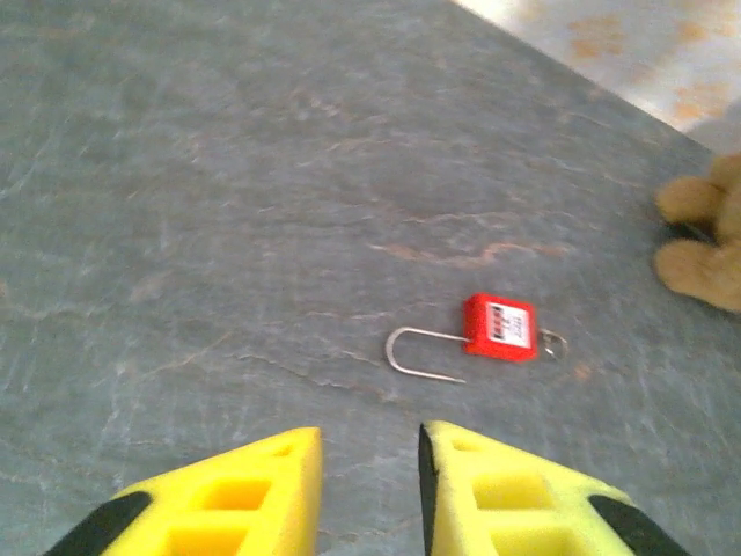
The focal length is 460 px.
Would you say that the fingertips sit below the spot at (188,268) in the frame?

yes

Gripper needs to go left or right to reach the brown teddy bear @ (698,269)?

right

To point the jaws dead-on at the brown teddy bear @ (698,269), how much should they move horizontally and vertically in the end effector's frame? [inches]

right 10.9 inches and down 3.4 inches

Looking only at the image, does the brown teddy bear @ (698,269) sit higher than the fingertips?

yes

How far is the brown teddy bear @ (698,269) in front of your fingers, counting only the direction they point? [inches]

11.1 inches

